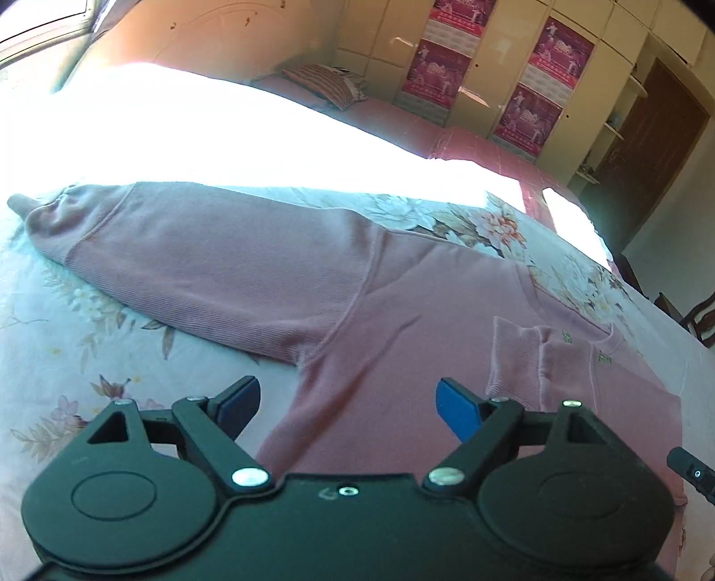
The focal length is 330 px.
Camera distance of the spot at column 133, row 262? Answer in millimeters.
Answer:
Approximately 231 millimeters
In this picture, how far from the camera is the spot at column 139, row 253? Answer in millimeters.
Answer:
Approximately 238 millimeters
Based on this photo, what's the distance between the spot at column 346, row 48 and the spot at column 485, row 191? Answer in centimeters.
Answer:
Approximately 217.4 centimeters
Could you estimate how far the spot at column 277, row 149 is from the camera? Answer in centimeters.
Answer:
Approximately 39.9 centimeters
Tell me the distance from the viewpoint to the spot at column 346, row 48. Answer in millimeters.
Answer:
Approximately 1875 millimeters
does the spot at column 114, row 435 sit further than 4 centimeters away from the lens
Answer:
Yes
